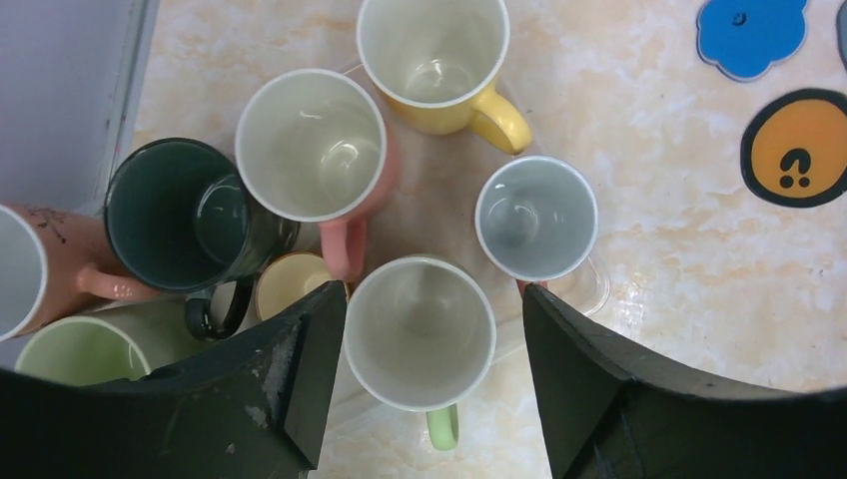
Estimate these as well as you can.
**Question:** If you crop this photo from the bottom edge upward, is the green cup located at 420,334 the last of the two to be cut away, compared with the smaller grey-lined cup located at 535,219?
**Answer:** No

**Question:** After spinning the image half a turn, is the black cup located at 181,214 on the right-hand side?
**Answer:** Yes

**Question:** Split the photo with one vertical cut so the black cup located at 181,214 and the yellow cup located at 431,51 land in different parts: is the black cup located at 181,214 in the left or right part?
**Answer:** Left

**Question:** Which way, left or right, should a helper shove the smaller grey-lined cup located at 535,219, as seen by the camera, so the gap between it and the gripper grows?
**Answer:** Right

